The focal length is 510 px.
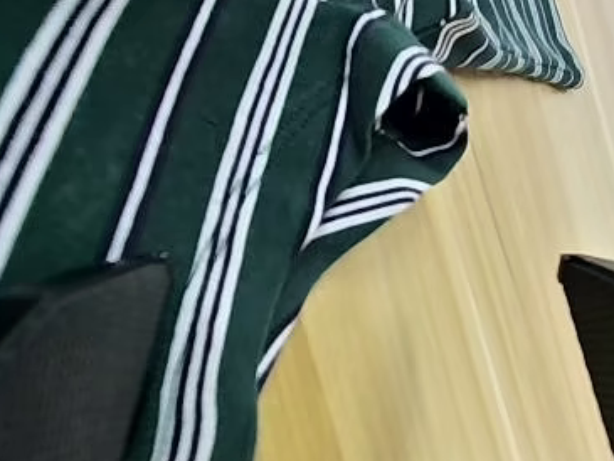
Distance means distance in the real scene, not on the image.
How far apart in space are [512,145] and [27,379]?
24.1 centimetres

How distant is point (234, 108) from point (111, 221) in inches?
1.52

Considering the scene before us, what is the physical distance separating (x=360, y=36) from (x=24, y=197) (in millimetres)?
89

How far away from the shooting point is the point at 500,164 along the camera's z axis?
23.7cm

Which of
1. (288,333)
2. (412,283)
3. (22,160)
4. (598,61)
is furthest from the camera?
(598,61)

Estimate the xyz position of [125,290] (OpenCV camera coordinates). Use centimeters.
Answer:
(-2.8, 0.9, 7.9)

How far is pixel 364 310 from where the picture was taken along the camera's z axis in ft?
0.49

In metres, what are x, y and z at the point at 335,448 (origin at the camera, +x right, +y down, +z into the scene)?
(0.007, 0.056, 0.131)

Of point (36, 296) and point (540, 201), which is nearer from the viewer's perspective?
point (36, 296)

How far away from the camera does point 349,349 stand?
142 millimetres

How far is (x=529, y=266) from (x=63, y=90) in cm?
20.9

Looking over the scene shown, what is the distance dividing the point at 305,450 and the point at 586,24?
40.5 cm

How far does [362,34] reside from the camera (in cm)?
13.4

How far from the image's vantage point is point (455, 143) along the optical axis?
162 mm

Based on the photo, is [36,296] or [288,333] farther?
[288,333]

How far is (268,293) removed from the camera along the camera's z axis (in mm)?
115

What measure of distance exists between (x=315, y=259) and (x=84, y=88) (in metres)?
0.06

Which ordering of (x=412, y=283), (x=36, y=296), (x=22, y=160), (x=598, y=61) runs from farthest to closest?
(x=598, y=61) → (x=412, y=283) → (x=22, y=160) → (x=36, y=296)

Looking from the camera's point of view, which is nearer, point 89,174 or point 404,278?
point 89,174

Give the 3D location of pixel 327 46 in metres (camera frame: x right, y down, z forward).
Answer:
(0.005, -0.047, 0.131)

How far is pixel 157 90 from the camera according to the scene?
0.11m

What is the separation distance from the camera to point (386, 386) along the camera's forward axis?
0.493 ft

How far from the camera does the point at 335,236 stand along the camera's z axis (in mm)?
133
